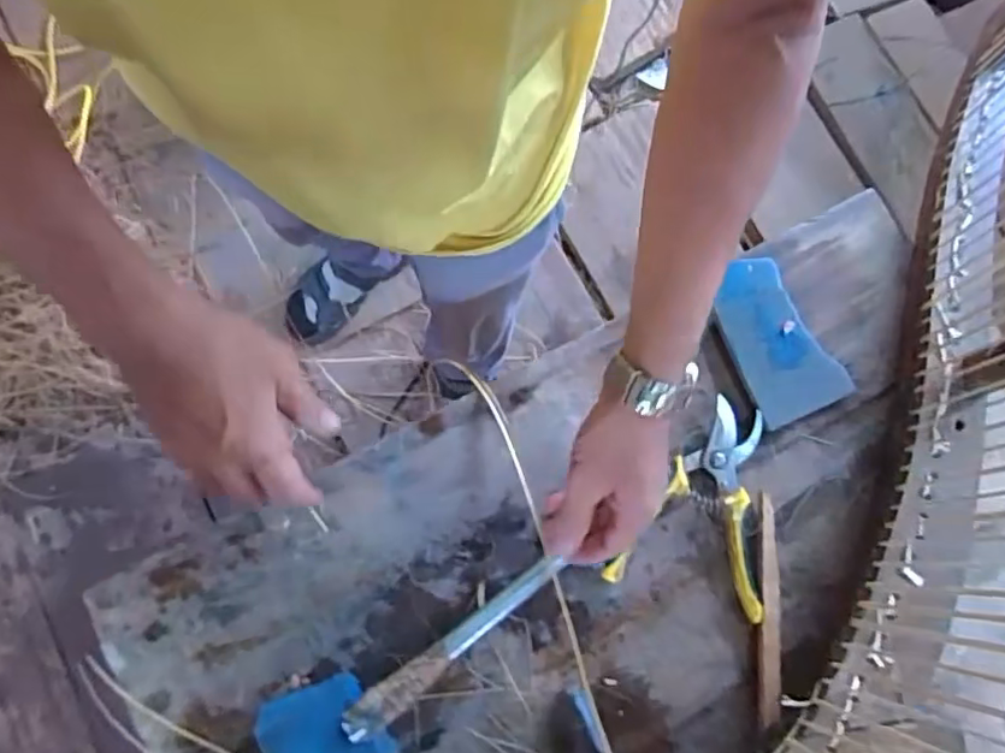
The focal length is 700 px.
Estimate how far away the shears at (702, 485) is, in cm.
60.5
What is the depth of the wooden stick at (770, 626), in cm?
58.8
